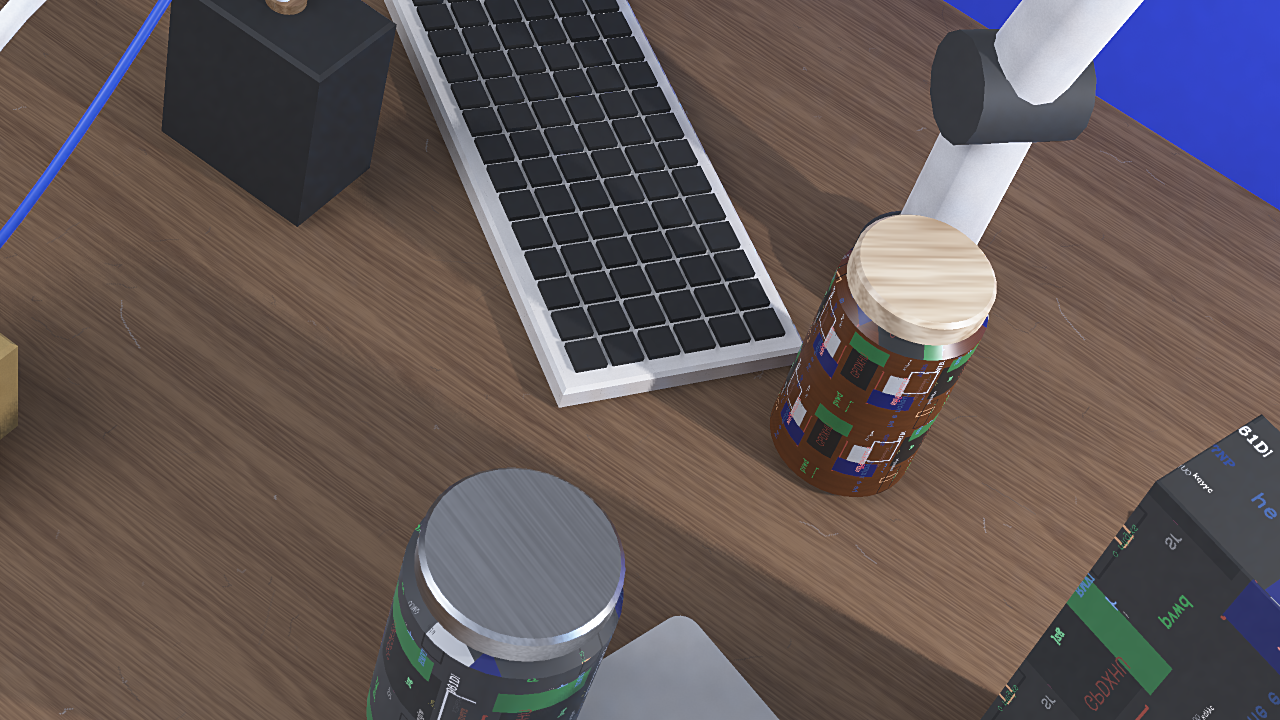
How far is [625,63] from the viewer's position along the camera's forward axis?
112.2 centimetres

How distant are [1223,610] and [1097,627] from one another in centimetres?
6.6

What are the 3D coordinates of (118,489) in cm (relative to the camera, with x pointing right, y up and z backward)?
(-22.5, -5.6, -90.8)

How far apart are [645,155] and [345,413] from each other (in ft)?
0.733

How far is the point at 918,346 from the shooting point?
0.906 meters

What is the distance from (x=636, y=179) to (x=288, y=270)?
186 millimetres

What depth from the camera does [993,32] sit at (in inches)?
37.27

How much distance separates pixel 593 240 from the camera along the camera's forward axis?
1040mm

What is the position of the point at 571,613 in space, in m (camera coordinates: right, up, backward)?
(-0.025, -0.092, -0.765)

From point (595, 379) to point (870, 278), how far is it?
0.501 feet

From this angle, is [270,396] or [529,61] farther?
[529,61]

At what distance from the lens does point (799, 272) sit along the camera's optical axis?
107.7cm

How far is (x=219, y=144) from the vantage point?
101.4 cm

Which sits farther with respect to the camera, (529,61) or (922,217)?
(529,61)

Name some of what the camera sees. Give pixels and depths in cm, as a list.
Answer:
- keyboard (594, 196): 105.4 cm

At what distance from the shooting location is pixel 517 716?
0.789 meters

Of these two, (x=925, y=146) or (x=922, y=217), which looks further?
(x=925, y=146)

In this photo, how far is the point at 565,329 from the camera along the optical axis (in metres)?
0.997
